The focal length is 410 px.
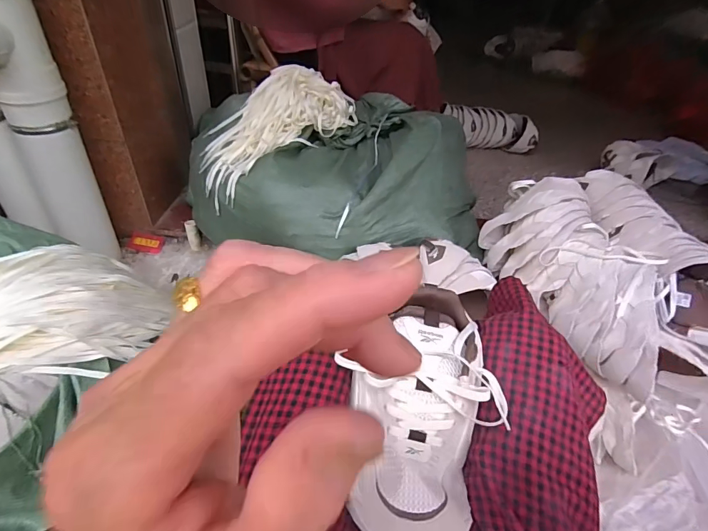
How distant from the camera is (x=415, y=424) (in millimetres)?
363

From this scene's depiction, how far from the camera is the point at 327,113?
2.992 feet

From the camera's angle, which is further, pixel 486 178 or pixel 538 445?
pixel 486 178

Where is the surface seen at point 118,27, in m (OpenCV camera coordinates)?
(-0.483, -0.489, 0.833)

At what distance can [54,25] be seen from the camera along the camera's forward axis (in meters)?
0.77

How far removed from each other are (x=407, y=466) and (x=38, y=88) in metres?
0.91

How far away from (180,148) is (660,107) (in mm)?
1845

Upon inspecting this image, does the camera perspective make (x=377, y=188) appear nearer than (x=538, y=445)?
No

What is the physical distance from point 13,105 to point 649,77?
2.15 metres

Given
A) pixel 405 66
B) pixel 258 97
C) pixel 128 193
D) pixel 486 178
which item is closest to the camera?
pixel 258 97

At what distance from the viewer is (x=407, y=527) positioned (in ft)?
1.13

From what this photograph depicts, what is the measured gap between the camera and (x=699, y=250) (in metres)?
0.74

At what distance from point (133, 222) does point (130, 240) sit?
1.99 inches

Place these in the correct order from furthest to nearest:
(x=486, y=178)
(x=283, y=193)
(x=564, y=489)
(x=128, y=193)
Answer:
(x=486, y=178) → (x=128, y=193) → (x=283, y=193) → (x=564, y=489)

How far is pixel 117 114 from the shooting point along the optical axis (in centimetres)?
87.9

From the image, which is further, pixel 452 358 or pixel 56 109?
pixel 56 109

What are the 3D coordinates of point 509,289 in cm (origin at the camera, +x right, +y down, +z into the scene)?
(18.5, 2.8, 48.1)

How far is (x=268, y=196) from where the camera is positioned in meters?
0.80

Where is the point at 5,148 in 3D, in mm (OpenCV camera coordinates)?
(-700, -236, 814)

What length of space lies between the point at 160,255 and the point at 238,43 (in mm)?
774

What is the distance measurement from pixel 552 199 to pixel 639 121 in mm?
1400

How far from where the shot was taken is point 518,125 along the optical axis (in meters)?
1.51

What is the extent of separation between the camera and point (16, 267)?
21.26 inches
